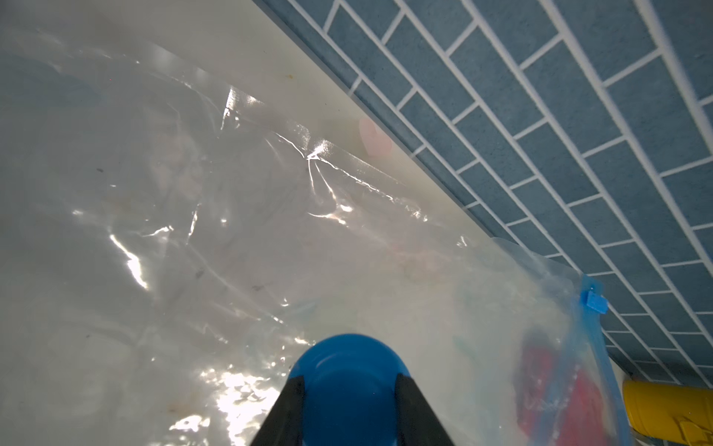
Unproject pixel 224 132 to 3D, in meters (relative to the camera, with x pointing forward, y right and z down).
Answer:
(0.224, -0.112, -0.087)

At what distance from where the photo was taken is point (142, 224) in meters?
0.177

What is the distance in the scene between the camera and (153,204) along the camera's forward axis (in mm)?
183

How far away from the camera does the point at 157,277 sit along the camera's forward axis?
0.173 metres

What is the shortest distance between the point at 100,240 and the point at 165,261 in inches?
1.49

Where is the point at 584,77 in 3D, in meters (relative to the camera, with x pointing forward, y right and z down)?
(0.236, 0.222, -0.141)

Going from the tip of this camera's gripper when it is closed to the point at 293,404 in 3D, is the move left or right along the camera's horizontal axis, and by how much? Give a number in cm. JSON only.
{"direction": "left", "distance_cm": 1.7}

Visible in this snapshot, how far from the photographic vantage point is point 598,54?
0.222 meters

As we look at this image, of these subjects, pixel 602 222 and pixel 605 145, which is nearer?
pixel 605 145

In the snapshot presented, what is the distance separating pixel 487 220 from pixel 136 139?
0.437 m

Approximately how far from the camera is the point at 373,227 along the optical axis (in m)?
0.282

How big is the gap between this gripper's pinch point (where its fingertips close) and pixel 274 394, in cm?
12.6

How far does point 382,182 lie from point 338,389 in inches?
10.11

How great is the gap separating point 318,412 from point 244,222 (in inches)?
6.61

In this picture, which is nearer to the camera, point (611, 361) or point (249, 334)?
point (249, 334)

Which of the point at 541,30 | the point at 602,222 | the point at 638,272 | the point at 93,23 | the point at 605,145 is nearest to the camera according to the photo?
the point at 93,23

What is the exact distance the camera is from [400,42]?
278 millimetres

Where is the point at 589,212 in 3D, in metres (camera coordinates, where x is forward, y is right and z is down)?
(0.327, 0.314, -0.029)

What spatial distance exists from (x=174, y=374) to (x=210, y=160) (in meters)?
0.152

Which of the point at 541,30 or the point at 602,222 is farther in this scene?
the point at 602,222

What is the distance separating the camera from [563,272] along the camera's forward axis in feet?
1.373

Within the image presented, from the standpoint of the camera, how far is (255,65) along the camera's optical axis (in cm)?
26.0

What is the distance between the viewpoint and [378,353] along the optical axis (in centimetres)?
8.4

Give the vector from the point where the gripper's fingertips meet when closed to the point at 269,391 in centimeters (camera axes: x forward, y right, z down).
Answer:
(9.3, -6.1, 5.8)

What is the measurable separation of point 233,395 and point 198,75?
25.3 centimetres

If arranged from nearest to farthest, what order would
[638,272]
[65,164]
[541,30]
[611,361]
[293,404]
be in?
[293,404], [65,164], [541,30], [638,272], [611,361]

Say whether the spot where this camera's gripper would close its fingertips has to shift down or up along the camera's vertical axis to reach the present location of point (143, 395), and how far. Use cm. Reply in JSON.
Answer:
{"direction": "down", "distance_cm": 4.1}
